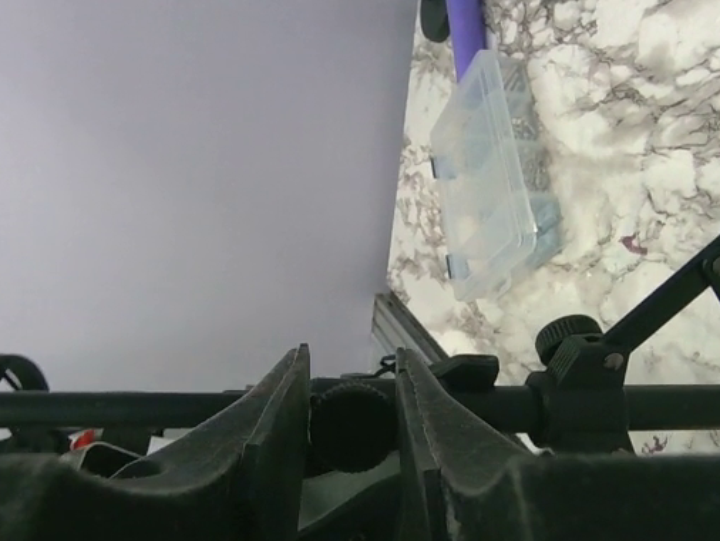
* **pixel x=320, y=241 farther than pixel x=70, y=127 by (cm):** 13.1
* **pixel x=595, y=106 farther than pixel x=300, y=373 by (cm):** 29.3
* **pixel x=138, y=26 farther than pixel x=595, y=423 by (cm):** 59.9
* **pixel x=107, y=318–pixel x=70, y=127 distance (cm):** 27.7
* **depth at pixel x=107, y=318 (cm):** 84.6
* **estimated 3D distance, pixel x=138, y=26 to pixel x=300, y=373 (cm):** 77.1
